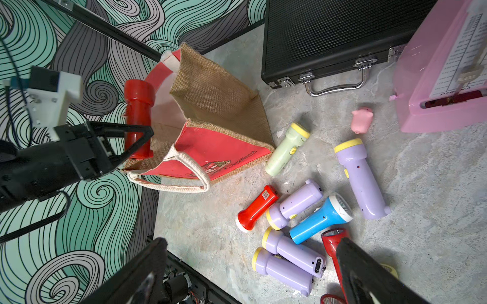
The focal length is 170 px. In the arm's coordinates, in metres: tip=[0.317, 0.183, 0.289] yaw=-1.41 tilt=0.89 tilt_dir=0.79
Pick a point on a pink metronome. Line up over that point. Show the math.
Pink metronome: pixel (442, 66)
Going straight down, the gripper lands at: (335, 210)
Offset right in the image ≈ 0.129 m
Offset up in the image ≈ 0.146 m
Image right, in the arm's axes = (cos(yaw), sin(yaw)) = (cos(-1.41), sin(-1.41)) = (0.160, -0.987)
Image up, in the arm's axes = (-sin(yaw), cos(yaw)) = (0.987, 0.160)
Move = offset right · image right + offset up · image up = 0.129 · (0.160, -0.987) + 0.146 · (0.987, 0.160) = (0.165, -0.104) m
New position = tip + move = (0.317, 0.183) + (0.165, -0.104) = (0.482, 0.079) m
Length of the move = √(0.165² + (-0.104)²) = 0.195 m
Lined up before moving (within 0.02 m)? 0.195 ≥ 0.02, so no
